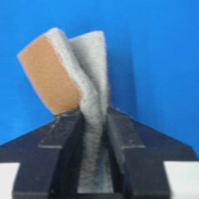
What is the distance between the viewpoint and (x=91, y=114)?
0.486 ft

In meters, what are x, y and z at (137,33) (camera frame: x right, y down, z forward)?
(0.028, -0.049, 0.200)

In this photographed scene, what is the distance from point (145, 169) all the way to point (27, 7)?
0.16m

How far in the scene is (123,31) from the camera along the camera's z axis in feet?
0.65

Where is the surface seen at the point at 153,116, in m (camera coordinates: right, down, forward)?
(0.039, 0.012, 0.191)

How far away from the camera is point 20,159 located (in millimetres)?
79

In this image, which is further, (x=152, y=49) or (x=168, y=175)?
(x=152, y=49)

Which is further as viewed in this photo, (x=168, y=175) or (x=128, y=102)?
(x=128, y=102)

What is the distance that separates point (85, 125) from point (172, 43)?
0.10 meters

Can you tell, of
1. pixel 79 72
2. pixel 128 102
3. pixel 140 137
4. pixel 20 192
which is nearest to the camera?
pixel 20 192

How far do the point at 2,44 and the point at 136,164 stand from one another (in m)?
0.15

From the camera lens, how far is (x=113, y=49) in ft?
0.64

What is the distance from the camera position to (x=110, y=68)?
0.635ft

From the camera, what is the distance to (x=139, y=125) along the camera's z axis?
0.362ft

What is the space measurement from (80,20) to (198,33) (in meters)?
0.09

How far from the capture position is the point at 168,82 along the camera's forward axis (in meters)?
0.20

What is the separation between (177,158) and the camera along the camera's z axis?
0.08 m

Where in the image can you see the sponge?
(66, 70)
